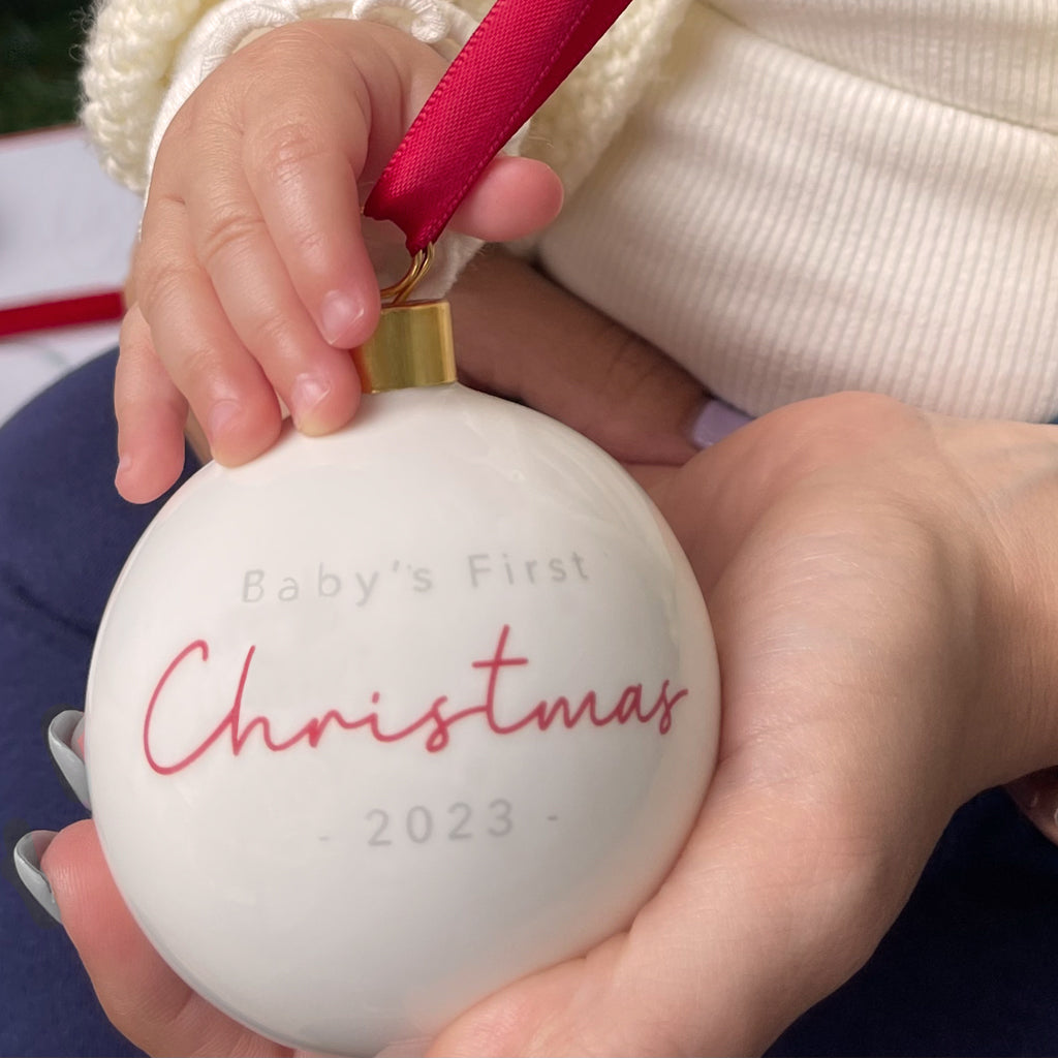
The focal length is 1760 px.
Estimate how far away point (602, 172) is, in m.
0.310
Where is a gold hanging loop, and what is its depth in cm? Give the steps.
Position in the image: (408, 339)
Opposite edges: (395, 389), (432, 246)
Apparent size = sqrt((432 - 395)^2 + (389 - 246)^2) = 148 px
Physical size: about 1.8 cm
Depth = focal length * physical size / apparent size = 1760 * 1.8 / 148 = 21.4 cm
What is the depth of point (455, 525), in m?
0.197
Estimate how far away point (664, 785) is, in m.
0.201
